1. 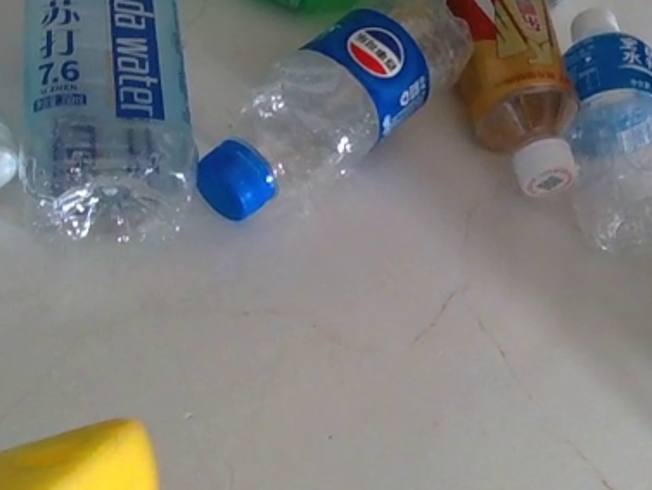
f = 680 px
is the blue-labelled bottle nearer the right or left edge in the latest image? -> left
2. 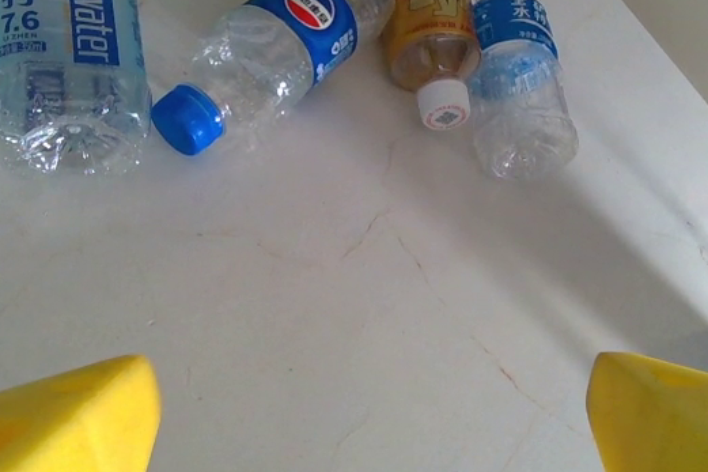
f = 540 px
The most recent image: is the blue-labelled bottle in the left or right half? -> left
